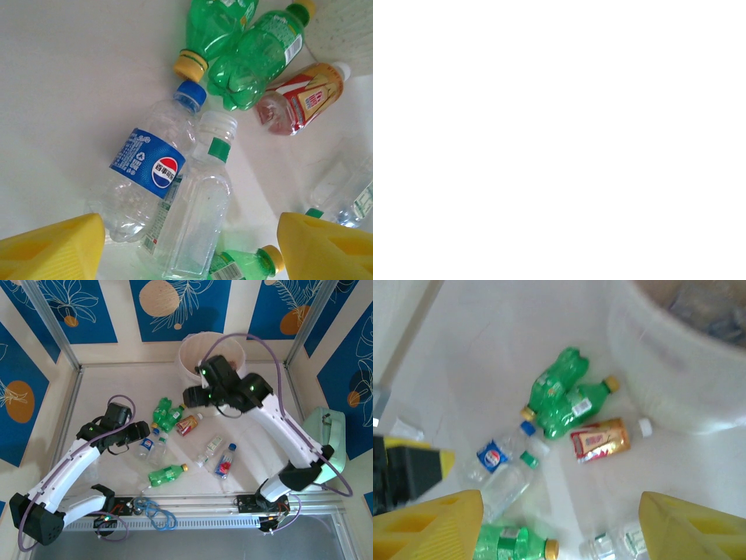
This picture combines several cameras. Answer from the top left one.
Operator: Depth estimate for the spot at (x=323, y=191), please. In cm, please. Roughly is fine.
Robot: roughly 34 centimeters
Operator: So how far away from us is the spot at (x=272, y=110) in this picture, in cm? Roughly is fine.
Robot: roughly 26 centimeters
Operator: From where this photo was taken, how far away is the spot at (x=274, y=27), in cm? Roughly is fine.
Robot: roughly 23 centimeters
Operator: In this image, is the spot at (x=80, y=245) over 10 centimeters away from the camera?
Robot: no
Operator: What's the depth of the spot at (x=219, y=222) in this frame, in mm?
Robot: roughly 208 millimeters
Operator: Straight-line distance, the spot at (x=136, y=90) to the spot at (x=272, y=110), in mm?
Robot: roughly 153 millimeters
